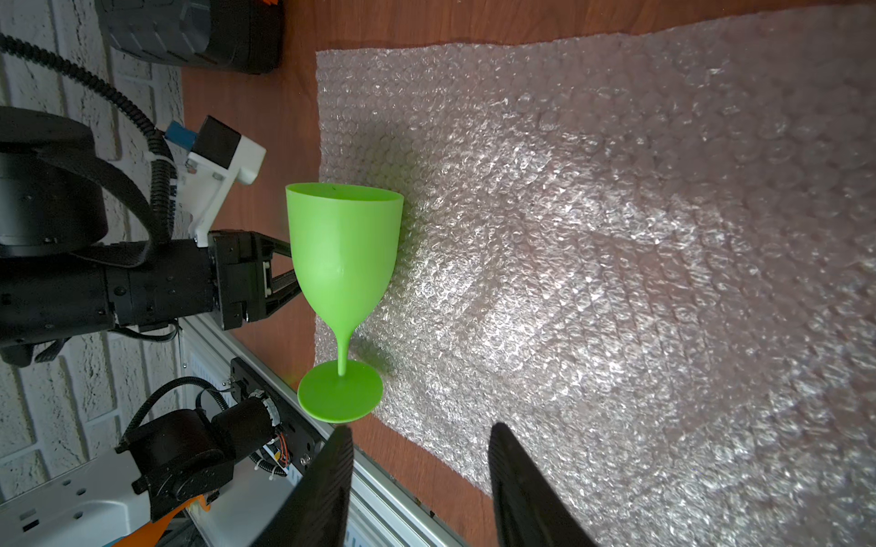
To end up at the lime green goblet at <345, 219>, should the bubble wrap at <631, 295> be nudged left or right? left
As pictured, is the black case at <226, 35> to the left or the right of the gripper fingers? left
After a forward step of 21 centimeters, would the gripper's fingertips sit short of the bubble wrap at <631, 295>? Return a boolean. False
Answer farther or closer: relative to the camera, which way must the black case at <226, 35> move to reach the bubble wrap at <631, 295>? closer
